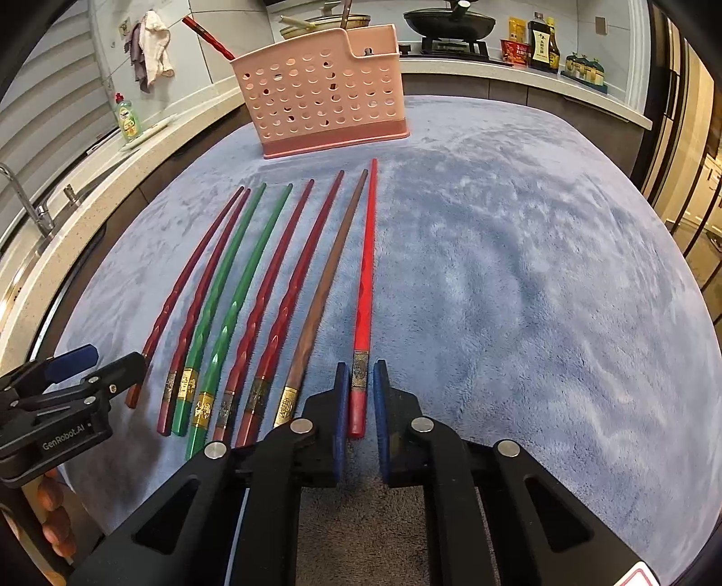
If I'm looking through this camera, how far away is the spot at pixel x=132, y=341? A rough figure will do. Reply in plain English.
The spot at pixel x=132, y=341 has a depth from the camera of 0.16 meters.

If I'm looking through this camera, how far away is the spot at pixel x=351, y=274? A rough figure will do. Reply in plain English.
The spot at pixel x=351, y=274 has a depth from the camera of 0.16 meters.

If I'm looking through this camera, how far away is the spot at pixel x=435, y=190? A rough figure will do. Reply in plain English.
The spot at pixel x=435, y=190 has a depth from the camera of 0.20 meters.

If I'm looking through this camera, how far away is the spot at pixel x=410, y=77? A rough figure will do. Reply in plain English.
The spot at pixel x=410, y=77 has a depth from the camera of 0.56 meters.

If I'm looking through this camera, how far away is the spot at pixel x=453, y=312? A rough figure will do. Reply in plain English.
The spot at pixel x=453, y=312 has a depth from the camera of 0.14 meters.

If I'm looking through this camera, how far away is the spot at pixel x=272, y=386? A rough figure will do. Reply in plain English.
The spot at pixel x=272, y=386 has a depth from the camera of 0.13 meters.

